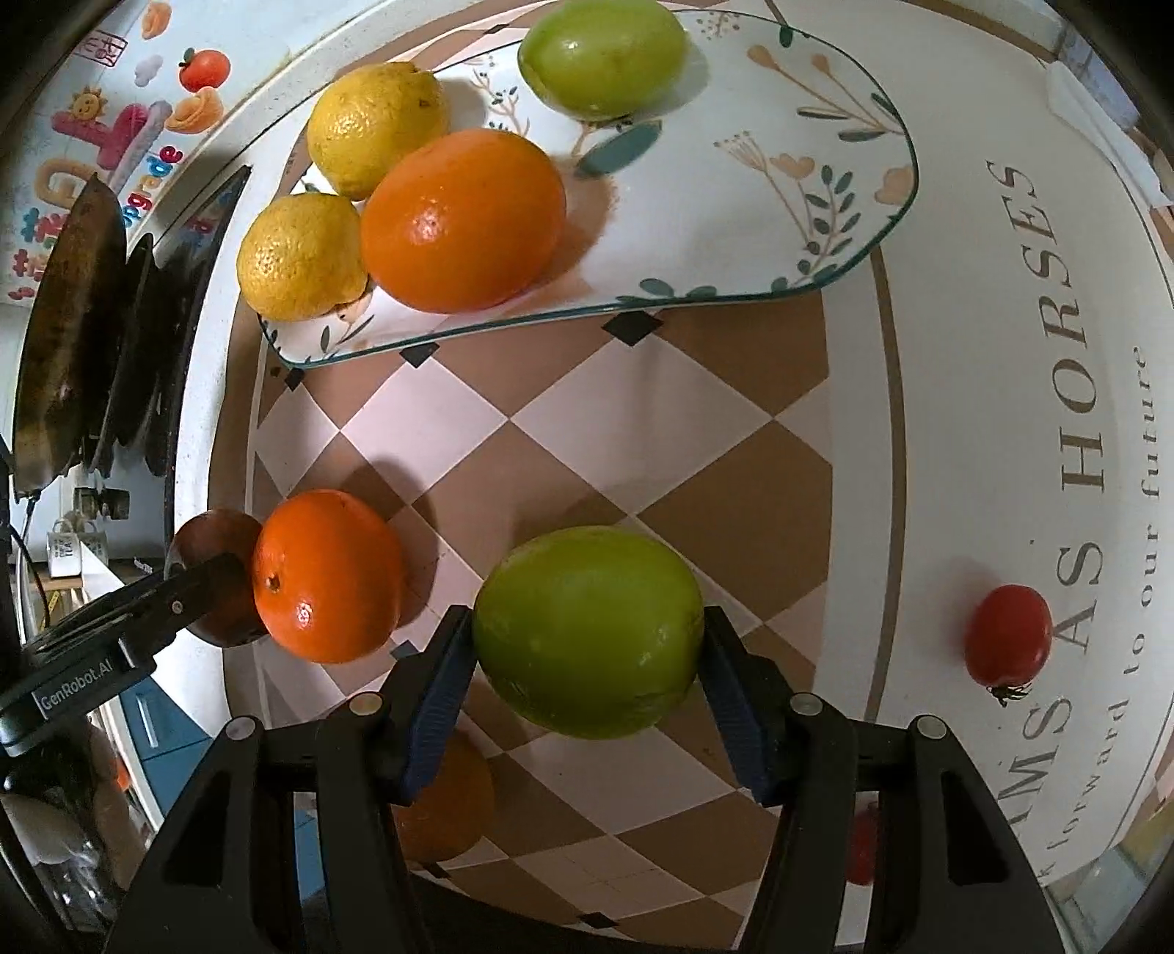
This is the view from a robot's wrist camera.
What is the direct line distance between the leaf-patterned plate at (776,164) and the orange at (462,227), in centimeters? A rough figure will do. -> 10 cm.
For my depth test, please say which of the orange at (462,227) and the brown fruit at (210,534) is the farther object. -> The brown fruit.
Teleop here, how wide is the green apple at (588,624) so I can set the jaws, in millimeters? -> 52 mm.
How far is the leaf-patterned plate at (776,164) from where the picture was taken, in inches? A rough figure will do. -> 4 in.
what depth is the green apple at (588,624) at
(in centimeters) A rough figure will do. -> 9 cm.
